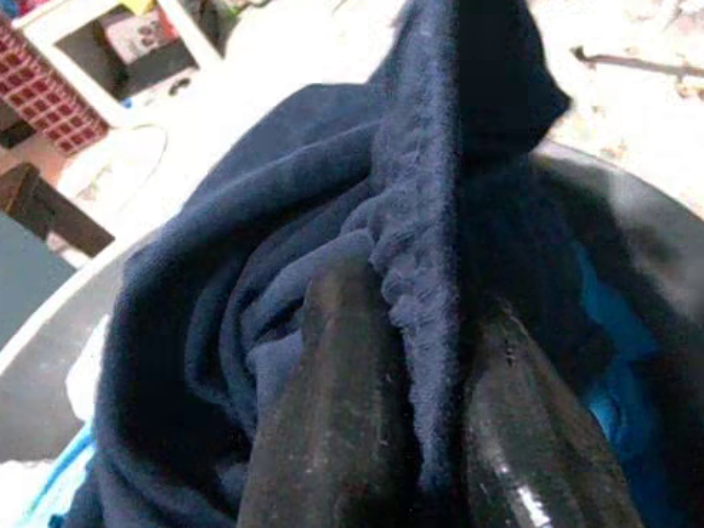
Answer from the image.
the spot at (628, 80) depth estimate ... 988 mm.
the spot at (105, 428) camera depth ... 111 mm.
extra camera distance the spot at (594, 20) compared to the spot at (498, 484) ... 1072 mm.
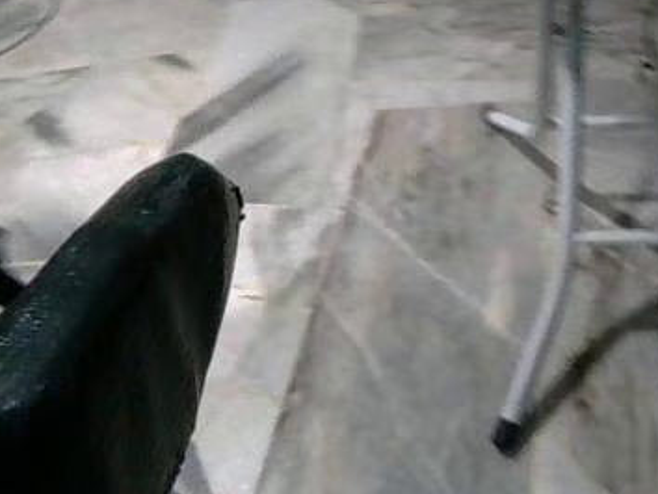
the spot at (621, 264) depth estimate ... 968 mm.
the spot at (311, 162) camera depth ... 1223 mm.
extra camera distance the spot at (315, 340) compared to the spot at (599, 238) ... 170 mm.
